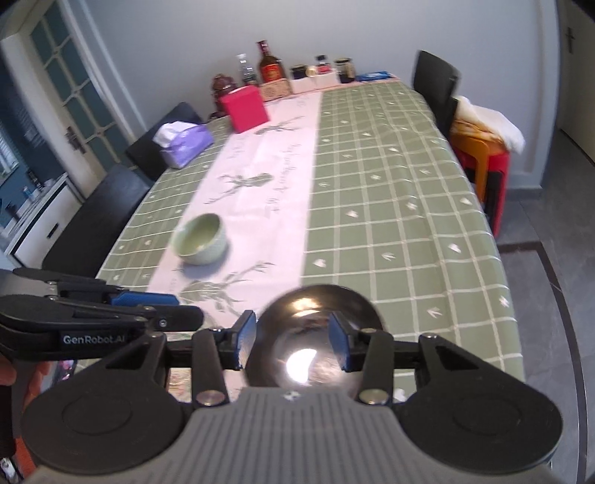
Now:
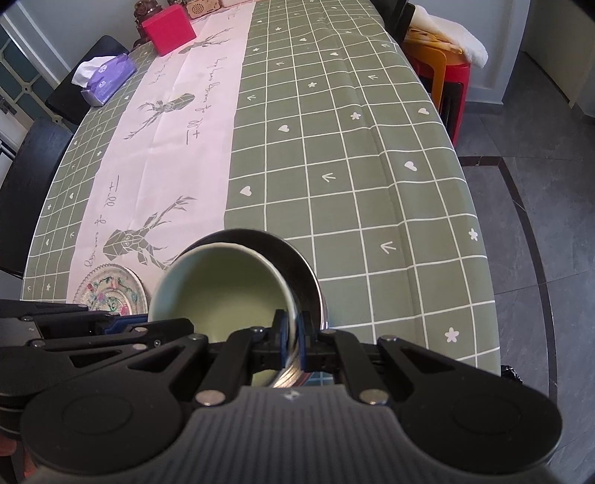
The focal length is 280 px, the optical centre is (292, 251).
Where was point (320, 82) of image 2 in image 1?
[381, 175]
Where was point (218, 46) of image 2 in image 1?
[291, 132]
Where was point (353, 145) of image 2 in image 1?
[409, 231]
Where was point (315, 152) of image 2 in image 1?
[377, 235]
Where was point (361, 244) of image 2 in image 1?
[412, 310]
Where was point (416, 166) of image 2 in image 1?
[459, 248]
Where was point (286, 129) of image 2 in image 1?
[354, 215]
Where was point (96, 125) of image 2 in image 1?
[175, 185]
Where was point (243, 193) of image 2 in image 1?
[316, 264]
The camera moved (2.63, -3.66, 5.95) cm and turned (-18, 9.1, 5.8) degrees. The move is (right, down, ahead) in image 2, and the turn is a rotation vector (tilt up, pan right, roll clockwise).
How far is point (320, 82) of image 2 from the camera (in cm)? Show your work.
In image 1: (381, 175)
Lens distortion: too large to triangulate
Depth ≈ 38.3 cm
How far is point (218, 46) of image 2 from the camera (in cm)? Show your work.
In image 1: (291, 132)
Lens distortion: too large to triangulate
Depth ≈ 52.0 cm
